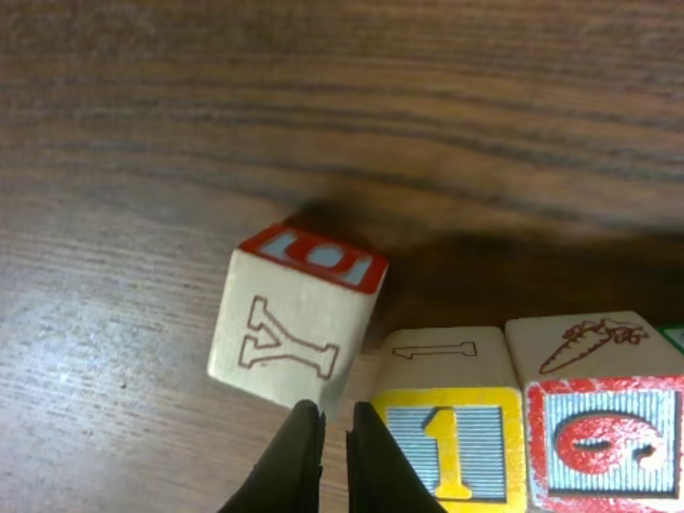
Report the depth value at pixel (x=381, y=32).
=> I'd say 10.5 centimeters.
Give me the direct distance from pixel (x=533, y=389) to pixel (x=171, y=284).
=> I get 9.8 centimeters.
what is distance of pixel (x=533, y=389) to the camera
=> I'd estimate 8.5 centimeters.
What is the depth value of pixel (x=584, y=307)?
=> Approximately 11.1 centimeters.
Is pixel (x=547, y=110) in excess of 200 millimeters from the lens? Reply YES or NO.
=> NO
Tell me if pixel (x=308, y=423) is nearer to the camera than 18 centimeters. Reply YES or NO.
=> YES
